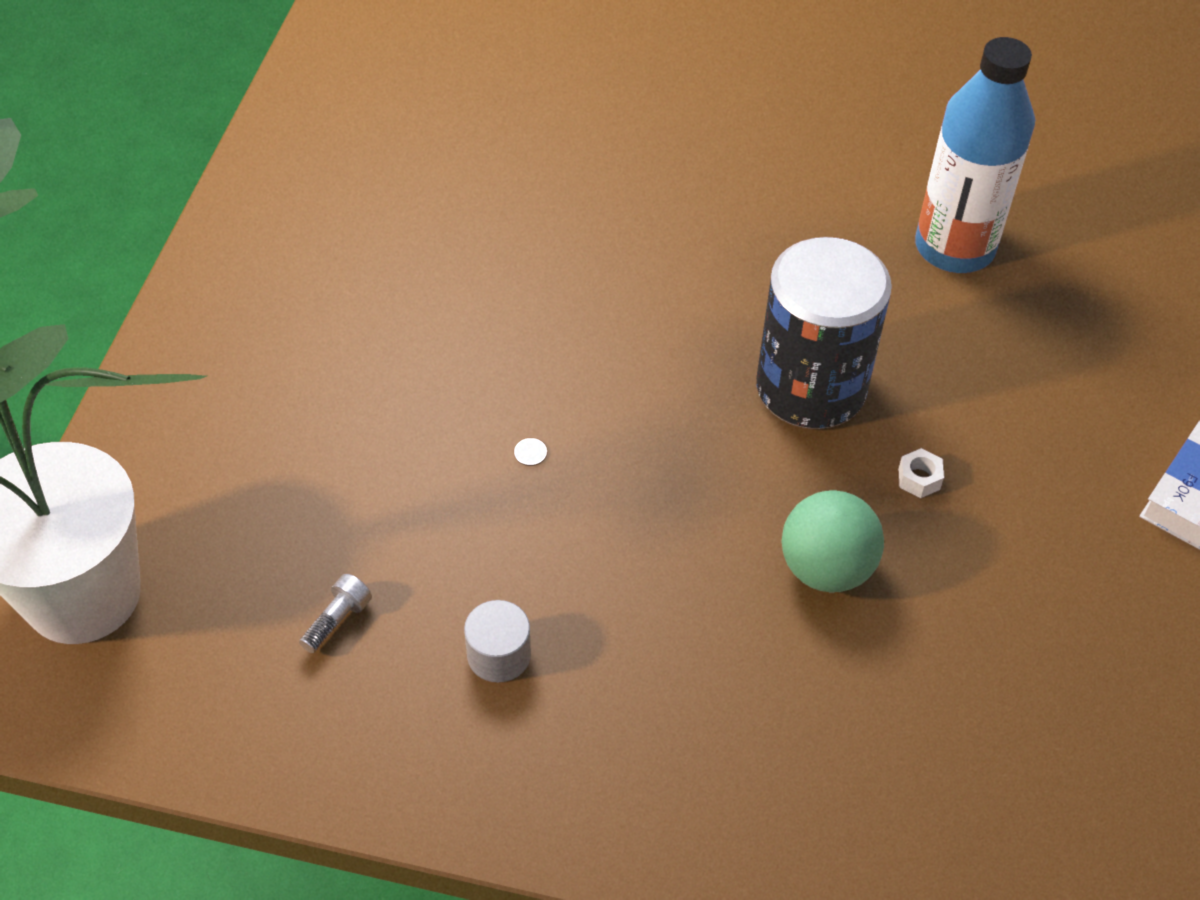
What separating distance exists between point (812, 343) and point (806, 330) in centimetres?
1.1

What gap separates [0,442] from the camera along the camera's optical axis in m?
2.211

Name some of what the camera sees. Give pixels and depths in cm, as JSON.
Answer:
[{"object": "cylinder", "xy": [498, 641], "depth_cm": 94.0}, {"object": "nut", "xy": [924, 464], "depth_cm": 105.0}]

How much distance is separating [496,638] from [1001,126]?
46.3 cm

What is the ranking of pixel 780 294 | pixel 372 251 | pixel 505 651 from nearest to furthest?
1. pixel 505 651
2. pixel 780 294
3. pixel 372 251

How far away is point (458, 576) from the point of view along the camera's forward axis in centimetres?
100.2

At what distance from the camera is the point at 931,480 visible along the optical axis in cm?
103.3

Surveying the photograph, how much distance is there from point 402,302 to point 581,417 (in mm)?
159

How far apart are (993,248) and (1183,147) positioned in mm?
206

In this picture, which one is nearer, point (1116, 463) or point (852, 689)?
point (852, 689)

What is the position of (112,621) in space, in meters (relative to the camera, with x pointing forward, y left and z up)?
(0.966, 0.288, -0.101)

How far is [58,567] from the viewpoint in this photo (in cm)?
89.8

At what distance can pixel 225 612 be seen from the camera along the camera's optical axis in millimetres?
985

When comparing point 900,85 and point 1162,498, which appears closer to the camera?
point 1162,498

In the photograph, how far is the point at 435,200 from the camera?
3.912 ft

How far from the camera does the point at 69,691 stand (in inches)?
37.49

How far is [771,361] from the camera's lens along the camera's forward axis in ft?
3.421

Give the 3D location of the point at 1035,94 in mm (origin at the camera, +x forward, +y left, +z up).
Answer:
(1269, -338, 276)
